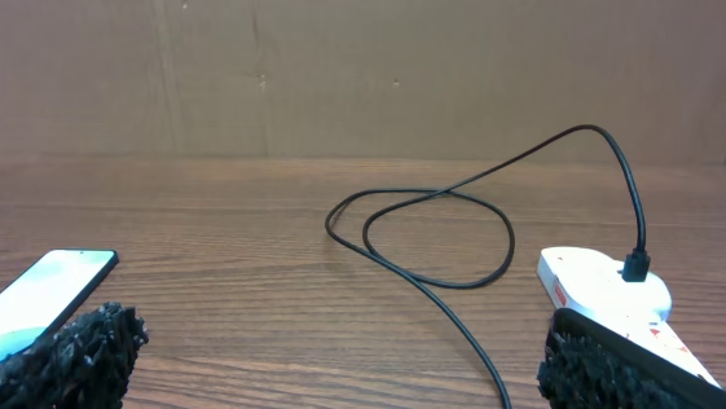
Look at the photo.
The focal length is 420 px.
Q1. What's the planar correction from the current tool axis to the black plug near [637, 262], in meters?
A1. You'd move 0.205 m right and 0.106 m down.

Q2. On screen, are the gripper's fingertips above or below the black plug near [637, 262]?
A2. In the photo, the gripper's fingertips are below the black plug near [637, 262].

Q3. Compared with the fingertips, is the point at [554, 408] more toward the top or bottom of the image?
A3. The point at [554, 408] is closer to the bottom edge than the fingertips.

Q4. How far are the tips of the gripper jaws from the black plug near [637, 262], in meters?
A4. It measures 0.287 m.

